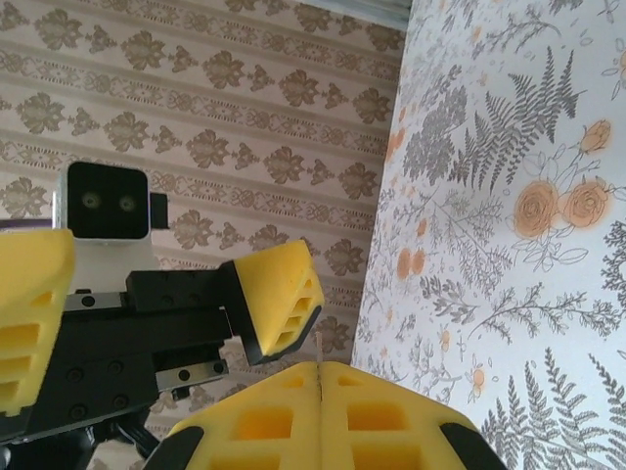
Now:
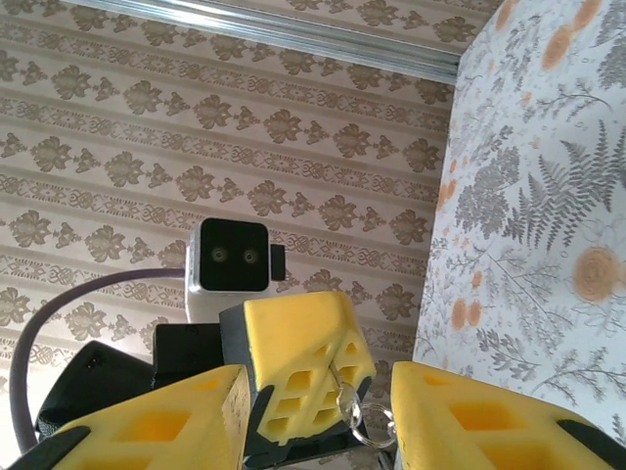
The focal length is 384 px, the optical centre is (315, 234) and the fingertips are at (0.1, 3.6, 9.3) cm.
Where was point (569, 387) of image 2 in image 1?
[505, 325]
